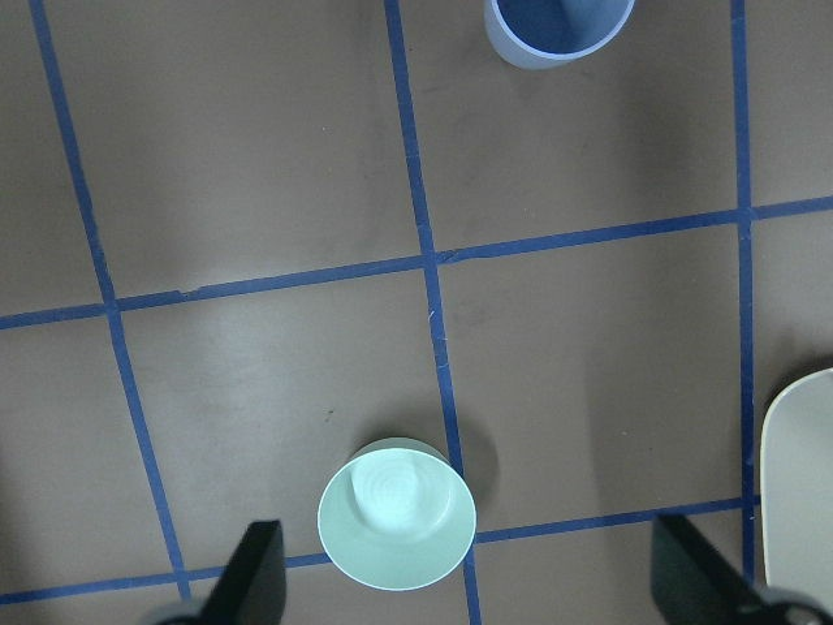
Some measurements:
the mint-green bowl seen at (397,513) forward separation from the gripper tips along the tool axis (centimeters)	32.4
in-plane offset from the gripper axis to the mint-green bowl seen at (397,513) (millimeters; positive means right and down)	[-31, 145]
